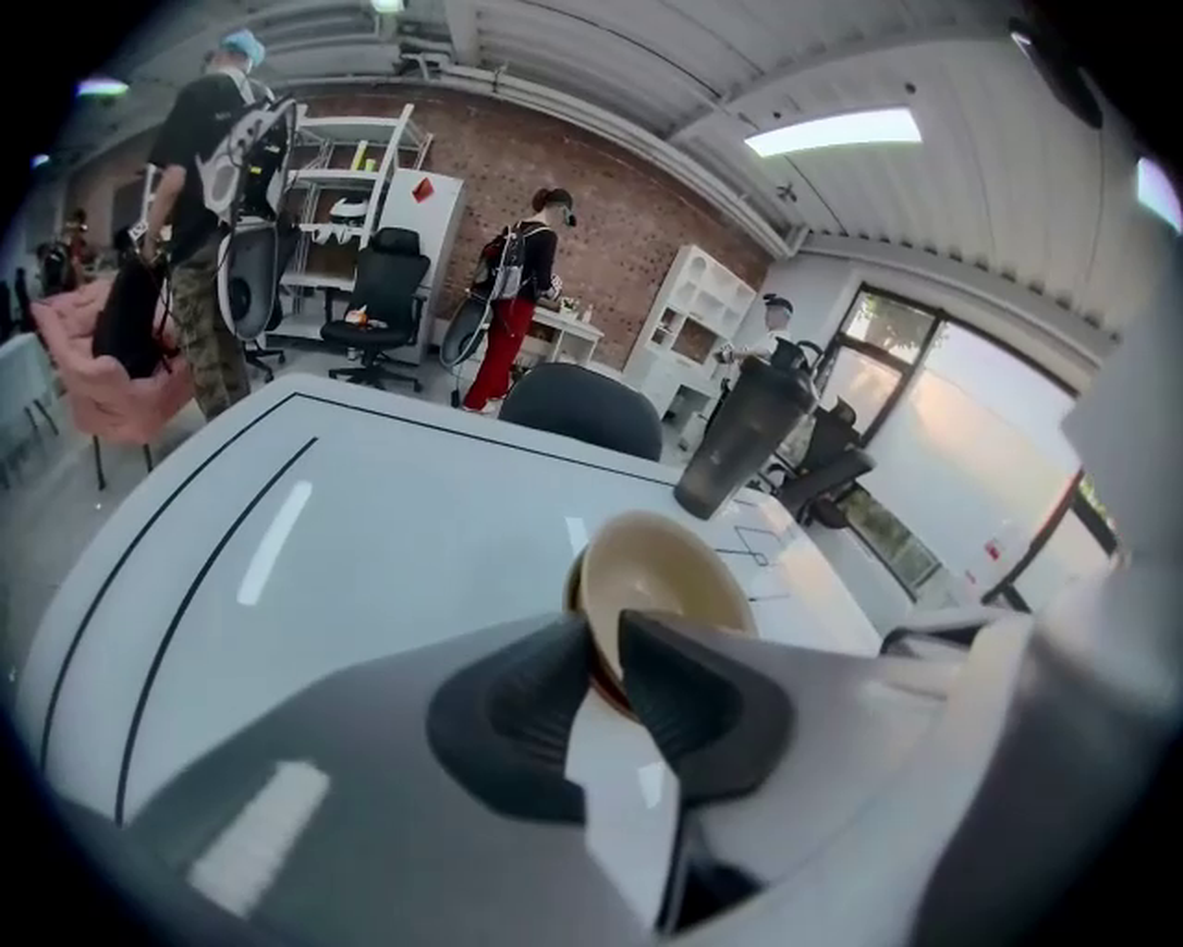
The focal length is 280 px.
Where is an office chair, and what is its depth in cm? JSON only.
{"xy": [581, 407], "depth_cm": 71.4}
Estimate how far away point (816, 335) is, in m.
2.343
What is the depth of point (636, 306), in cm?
282.6
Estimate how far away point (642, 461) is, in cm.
39.6
